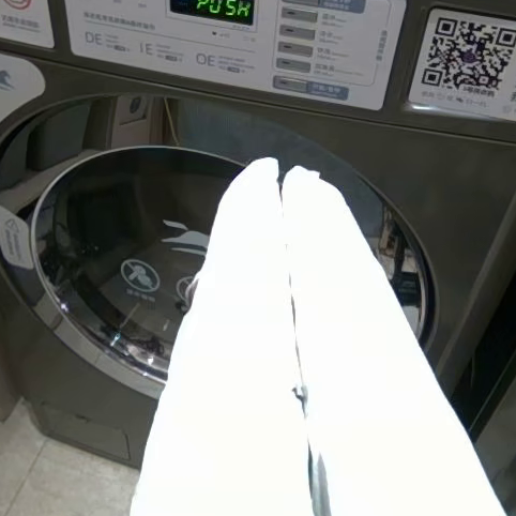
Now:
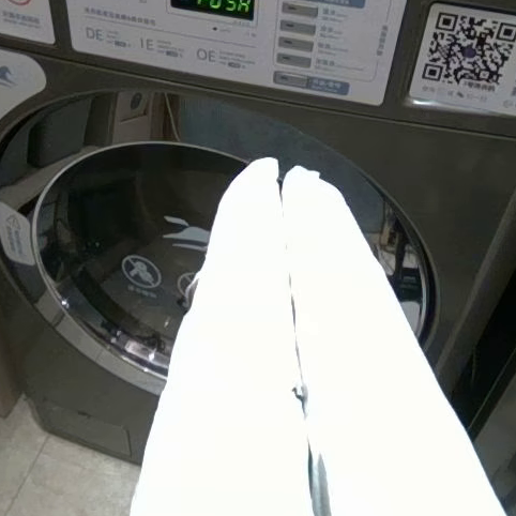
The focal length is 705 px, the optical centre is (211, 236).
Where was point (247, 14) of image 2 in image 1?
[247, 19]
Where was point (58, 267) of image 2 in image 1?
[57, 270]
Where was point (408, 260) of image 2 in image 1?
[407, 264]
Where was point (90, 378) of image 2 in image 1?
[89, 382]
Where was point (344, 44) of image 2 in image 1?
[343, 49]
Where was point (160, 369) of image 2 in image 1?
[158, 373]
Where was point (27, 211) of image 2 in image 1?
[26, 215]
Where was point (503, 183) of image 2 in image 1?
[502, 188]
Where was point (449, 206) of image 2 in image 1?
[448, 210]
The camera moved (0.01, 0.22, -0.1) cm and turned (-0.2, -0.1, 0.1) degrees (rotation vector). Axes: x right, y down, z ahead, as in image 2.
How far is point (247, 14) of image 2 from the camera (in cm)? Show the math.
In image 1: (247, 19)
Lens distortion: small
Without the rotation = (247, 19) rotated by (0.2, 0.1, -0.1) degrees = (248, 16)
Parallax in y = 16 - 14 = 2 px, too small to triangulate
Depth by eye: about 55.7 cm
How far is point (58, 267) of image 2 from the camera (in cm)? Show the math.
In image 1: (57, 270)
Lens distortion: small
Without the rotation = (57, 270) rotated by (0.2, 0.1, -0.1) degrees = (58, 268)
Parallax in y = 268 - 267 = 1 px, too small to triangulate
Depth by eye: about 90.6 cm
